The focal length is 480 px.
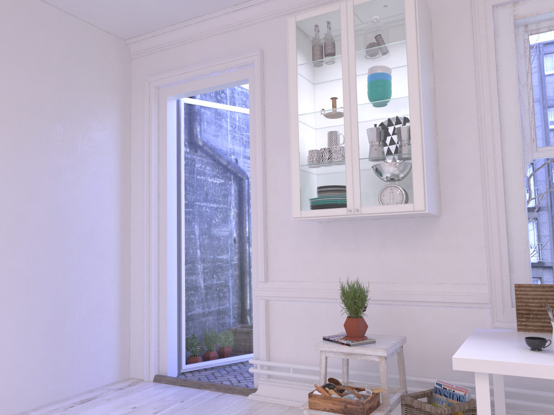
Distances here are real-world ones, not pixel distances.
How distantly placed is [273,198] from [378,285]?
3.22 feet

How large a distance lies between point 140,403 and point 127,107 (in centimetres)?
244

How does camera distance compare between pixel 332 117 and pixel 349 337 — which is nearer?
pixel 349 337

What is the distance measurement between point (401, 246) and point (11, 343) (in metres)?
2.64

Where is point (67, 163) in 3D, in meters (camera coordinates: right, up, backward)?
(-1.60, 0.34, -3.66)

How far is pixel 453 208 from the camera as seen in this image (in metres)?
2.88

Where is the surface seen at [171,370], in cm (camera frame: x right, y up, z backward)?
(-87, -135, -397)

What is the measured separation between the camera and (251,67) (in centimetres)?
373

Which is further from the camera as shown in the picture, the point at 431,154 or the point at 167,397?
the point at 167,397

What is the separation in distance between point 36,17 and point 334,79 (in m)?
2.28

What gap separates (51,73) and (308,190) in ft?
7.16

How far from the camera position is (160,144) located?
13.6ft

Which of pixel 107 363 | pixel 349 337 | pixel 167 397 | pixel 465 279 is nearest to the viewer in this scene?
pixel 349 337

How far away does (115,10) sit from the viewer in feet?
12.2

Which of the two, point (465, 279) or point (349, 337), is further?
point (465, 279)

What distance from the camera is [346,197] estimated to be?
2800 millimetres

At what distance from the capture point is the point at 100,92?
3.98 meters

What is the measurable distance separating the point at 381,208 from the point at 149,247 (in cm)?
215

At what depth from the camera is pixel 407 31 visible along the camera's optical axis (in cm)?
269

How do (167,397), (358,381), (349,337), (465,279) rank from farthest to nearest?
(167,397) → (358,381) → (465,279) → (349,337)

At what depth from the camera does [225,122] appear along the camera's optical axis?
457cm

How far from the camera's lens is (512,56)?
9.23 ft

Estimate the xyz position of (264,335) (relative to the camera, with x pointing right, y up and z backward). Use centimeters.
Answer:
(-9, -91, -343)
